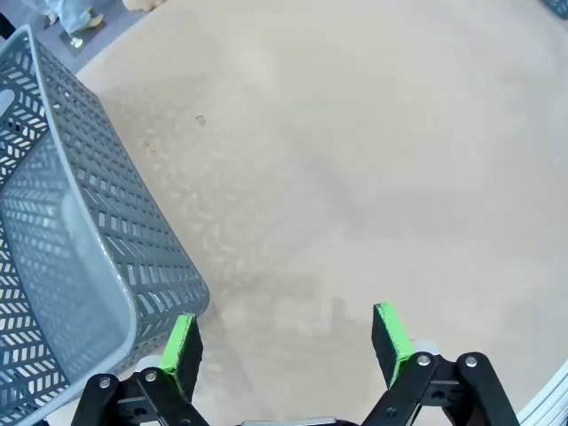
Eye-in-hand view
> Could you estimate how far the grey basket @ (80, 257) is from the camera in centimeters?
The depth of the grey basket @ (80, 257) is 27.1 centimeters.
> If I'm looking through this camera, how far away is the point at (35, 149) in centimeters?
Judging by eye, the point at (35, 149) is 30.2 centimeters from the camera.
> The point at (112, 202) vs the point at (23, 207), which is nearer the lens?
Of the point at (23, 207) and the point at (112, 202), the one nearer the lens is the point at (112, 202).
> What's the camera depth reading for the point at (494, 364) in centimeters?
The distance between the lens and the point at (494, 364) is 21.2 centimeters.
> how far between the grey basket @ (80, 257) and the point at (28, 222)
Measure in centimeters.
The straight-line distance between the grey basket @ (80, 257) and the point at (28, 222) is 10.0 centimeters.
